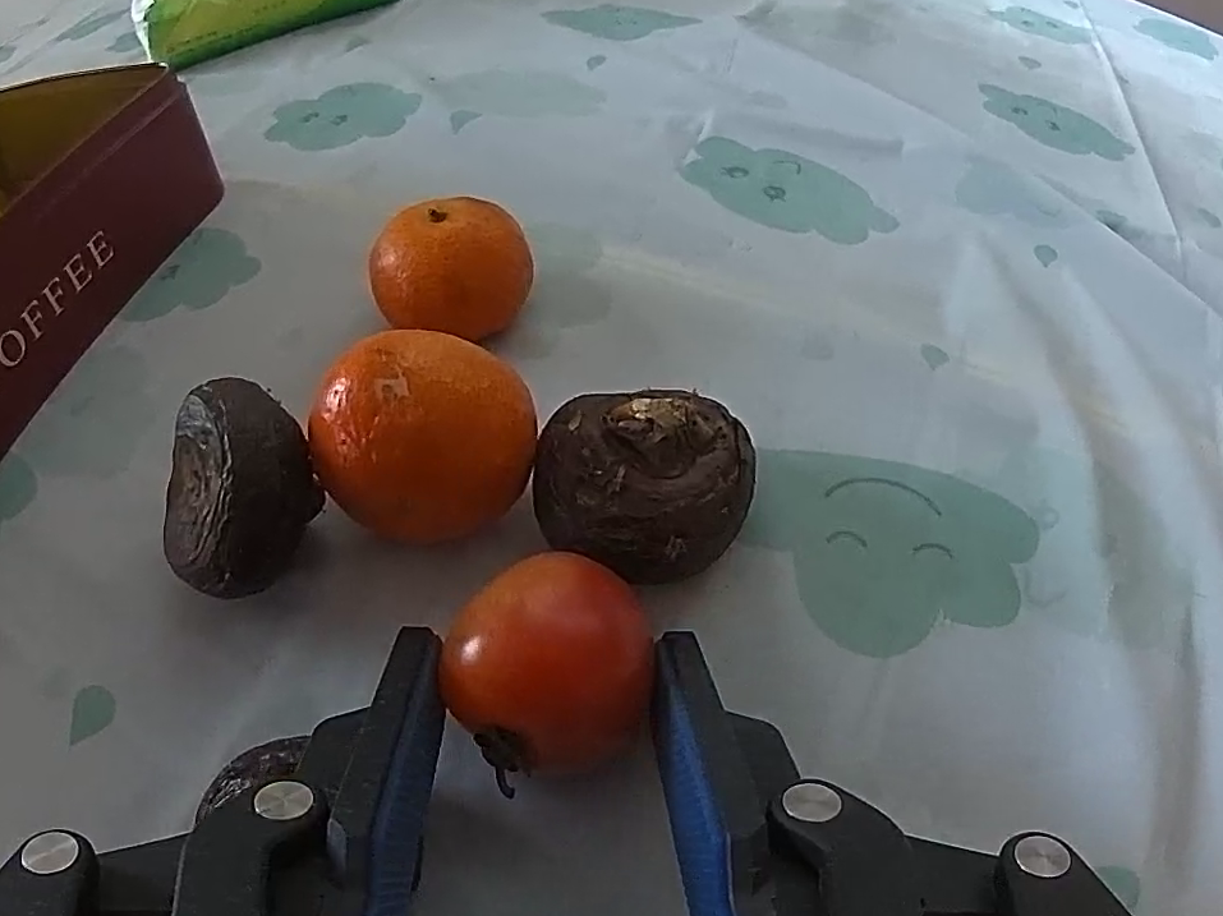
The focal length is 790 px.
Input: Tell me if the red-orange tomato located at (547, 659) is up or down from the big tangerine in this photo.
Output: down
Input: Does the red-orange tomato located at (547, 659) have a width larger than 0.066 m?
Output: no
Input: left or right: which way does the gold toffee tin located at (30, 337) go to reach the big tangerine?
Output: right
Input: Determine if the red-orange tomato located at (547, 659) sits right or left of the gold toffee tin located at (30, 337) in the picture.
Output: right
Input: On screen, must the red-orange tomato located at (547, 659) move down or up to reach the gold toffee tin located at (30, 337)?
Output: up
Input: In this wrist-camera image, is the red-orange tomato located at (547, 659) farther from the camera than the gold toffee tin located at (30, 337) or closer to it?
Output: closer
